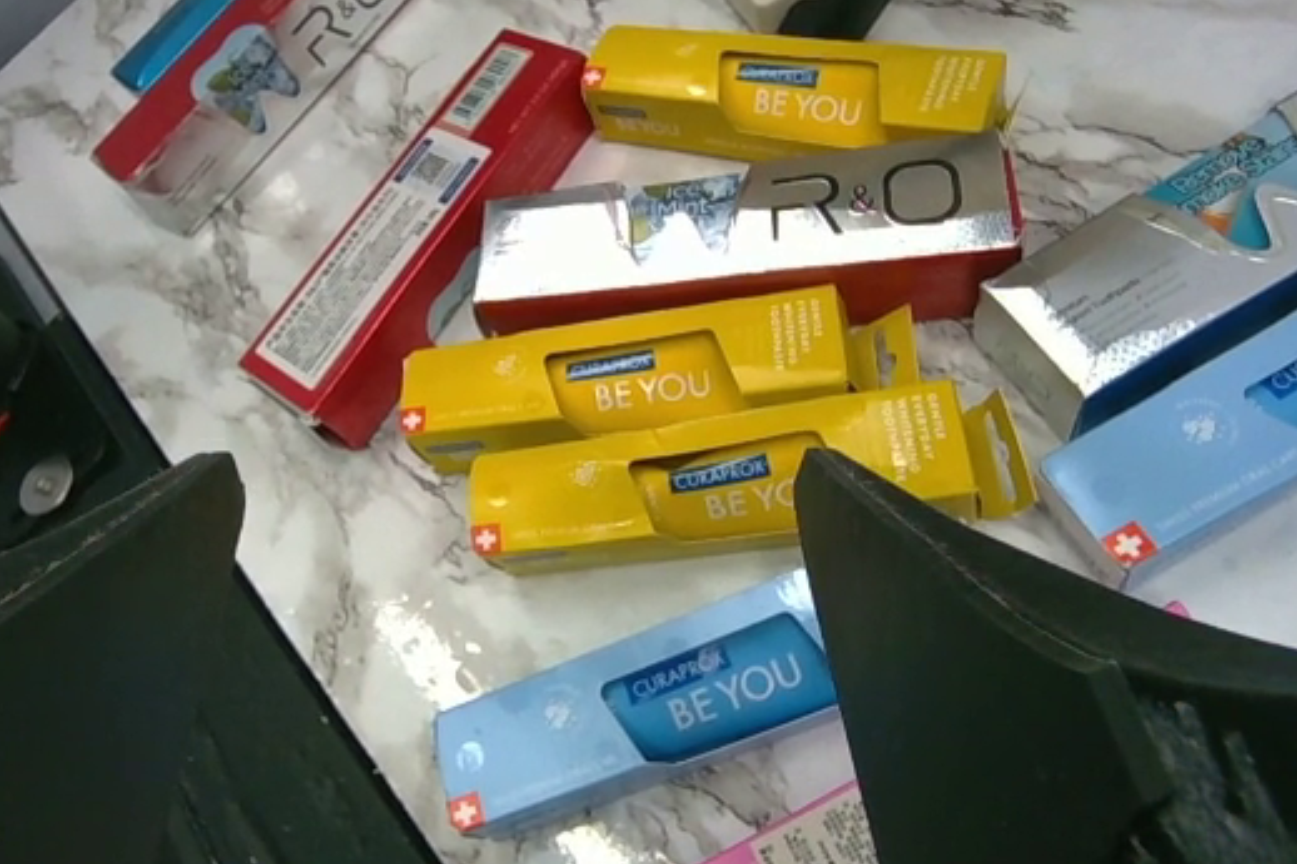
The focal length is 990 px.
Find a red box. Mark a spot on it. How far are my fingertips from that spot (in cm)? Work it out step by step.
Where the fingertips would meet: at (512, 476), depth ~ 14.9 cm
Red box: at (386, 284), depth ~ 38.5 cm
Ahead = object depth - fingertip depth = 38.5 - 14.9 = 23.6 cm
Right of the fingertips ~ -5.9 cm
Down from the fingertips ~ -4.4 cm
Straight-line distance = sqrt(ahead**2 + right**2 + down**2) = sqrt(23.6**2 + (-5.9)**2 + (-4.4)**2) = 24.7 cm
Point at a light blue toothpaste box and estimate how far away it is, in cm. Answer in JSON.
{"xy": [1205, 502], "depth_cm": 25.7}
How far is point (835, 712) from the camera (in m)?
0.289
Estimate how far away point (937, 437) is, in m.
0.288
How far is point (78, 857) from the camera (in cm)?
9.8
